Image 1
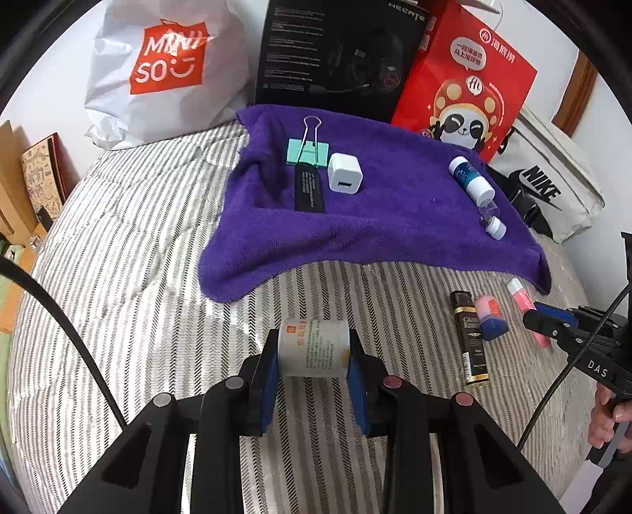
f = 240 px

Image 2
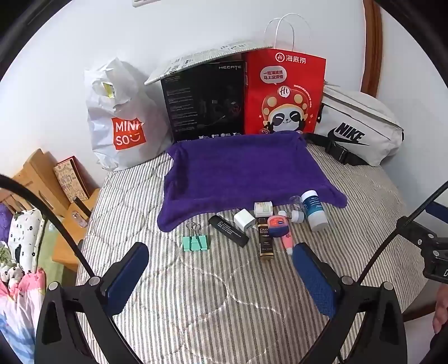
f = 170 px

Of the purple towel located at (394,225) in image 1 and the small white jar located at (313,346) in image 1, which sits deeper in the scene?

the purple towel

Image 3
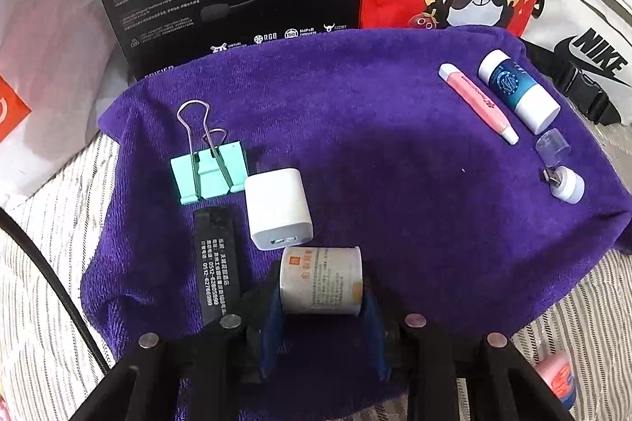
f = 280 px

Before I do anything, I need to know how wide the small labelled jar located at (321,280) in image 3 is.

roughly 3.1 cm

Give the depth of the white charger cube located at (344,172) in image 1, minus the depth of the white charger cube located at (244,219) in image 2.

-9.4 cm

